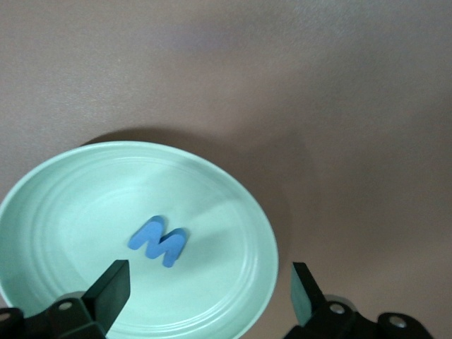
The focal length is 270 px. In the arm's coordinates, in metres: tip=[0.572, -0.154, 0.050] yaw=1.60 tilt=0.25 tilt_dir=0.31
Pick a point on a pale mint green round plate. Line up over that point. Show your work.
Pale mint green round plate: at (71, 215)
Going straight down, the gripper lands at: (209, 230)
Offset right in the picture ≈ -0.101 m
Offset up in the picture ≈ 0.019 m
Picture right, in the arm's axes = (cos(yaw), sin(yaw)) = (cos(1.60), sin(1.60)) = (-0.029, 1.000)
Picture up, in the arm's axes = (-sin(yaw), cos(yaw)) = (-1.000, -0.029)
Move = offset right · picture right + offset up · picture up = -0.101 · (-0.029, 1.000) + 0.019 · (-1.000, -0.029) = (-0.016, -0.102) m
Target = tip + move = (0.572, -0.154) + (-0.016, -0.102) = (0.556, -0.256) m
Distance to move = √((-0.016)² + (-0.102)²) = 0.103 m
Lined up already (within 0.02 m)? 0.103 ≥ 0.02, so no
